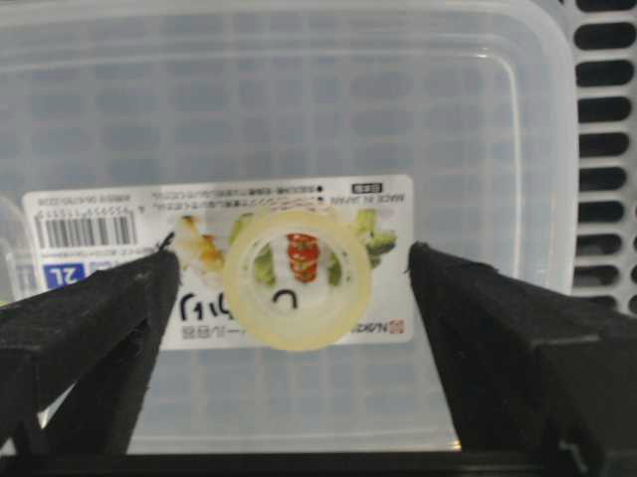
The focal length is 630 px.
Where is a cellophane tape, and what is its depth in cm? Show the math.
Position in the image: (297, 277)
Opposite edges: (222, 280), (370, 280)
Size in pixels = 370 - 222 = 148 px
Actual size ≈ 4.4 cm
Distance from the camera = focal length × actual size / size in pixels = 630 × 4.4 / 148 = 18.7 cm
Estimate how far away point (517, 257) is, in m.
0.189
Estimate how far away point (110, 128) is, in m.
0.181
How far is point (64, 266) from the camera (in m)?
0.191
